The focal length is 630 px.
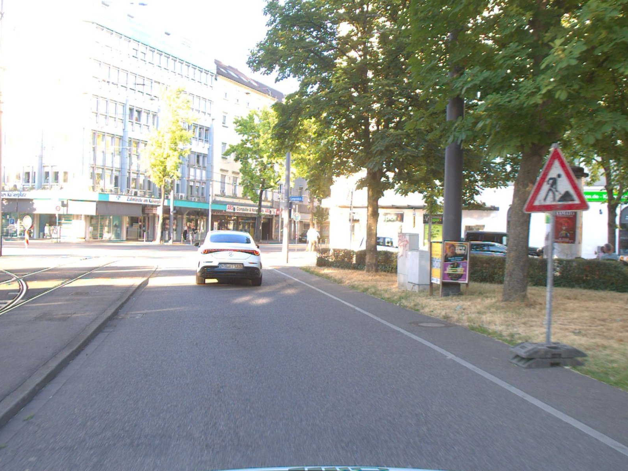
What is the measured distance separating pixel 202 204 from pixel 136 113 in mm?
11032

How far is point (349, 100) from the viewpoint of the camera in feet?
66.3

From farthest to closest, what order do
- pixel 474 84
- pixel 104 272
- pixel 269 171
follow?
pixel 269 171
pixel 104 272
pixel 474 84

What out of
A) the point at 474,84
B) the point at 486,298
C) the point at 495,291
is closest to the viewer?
the point at 474,84

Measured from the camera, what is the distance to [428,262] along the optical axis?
15.3 meters

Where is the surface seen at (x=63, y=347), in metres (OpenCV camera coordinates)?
(-3.10, 1.32, 7.82)

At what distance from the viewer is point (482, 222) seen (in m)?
40.1

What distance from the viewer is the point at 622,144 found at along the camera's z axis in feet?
46.3

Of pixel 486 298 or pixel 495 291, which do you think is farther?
pixel 495 291

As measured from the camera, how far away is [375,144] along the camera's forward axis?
61.6 feet

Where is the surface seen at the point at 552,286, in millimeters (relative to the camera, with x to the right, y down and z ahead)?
(6107, 1245, 16369)

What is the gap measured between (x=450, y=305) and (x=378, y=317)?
5.74ft

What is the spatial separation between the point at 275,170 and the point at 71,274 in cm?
5643

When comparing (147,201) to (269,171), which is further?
(269,171)

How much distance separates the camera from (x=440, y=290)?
14842 mm

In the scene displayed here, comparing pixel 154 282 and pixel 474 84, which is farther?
pixel 154 282

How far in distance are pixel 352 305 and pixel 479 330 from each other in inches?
136

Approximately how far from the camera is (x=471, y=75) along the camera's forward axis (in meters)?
11.8

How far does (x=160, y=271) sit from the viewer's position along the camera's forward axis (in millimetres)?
21395

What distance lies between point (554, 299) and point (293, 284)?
305 inches

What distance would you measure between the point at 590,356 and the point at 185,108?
53.1 metres

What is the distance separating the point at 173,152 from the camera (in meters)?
57.0

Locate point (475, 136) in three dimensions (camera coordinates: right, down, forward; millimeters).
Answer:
(3017, -1774, 11894)
